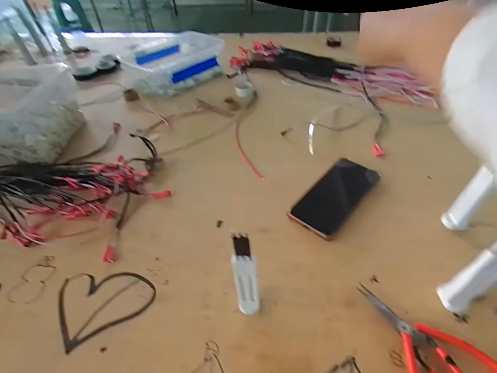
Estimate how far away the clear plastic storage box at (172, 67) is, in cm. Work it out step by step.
Edge pixels: (126, 77), (224, 44)
Real span parallel to the image plane ≈ 28.4 cm
Span in pixels = sqrt((224 - 126)^2 + (77 - 44)^2) = 103 px
Focal length ≈ 270 px
Depth = focal length * real span / span in pixels = 270 * 28.4 / 103 = 74.4 cm
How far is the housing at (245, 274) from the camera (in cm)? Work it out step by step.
Edge pixels: (238, 234), (252, 315)
Real span parallel to the image plane ≈ 8.2 cm
Span in pixels = sqrt((252 - 238)^2 + (315 - 234)^2) = 82 px
Depth = focal length * real span / span in pixels = 270 * 8.2 / 82 = 27.0 cm
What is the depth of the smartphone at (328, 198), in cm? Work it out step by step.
Edge pixels: (360, 164), (308, 229)
Real span parallel to the image plane ≈ 12.9 cm
Span in pixels = sqrt((360 - 308)^2 + (229 - 164)^2) = 83 px
Depth = focal length * real span / span in pixels = 270 * 12.9 / 83 = 42.0 cm
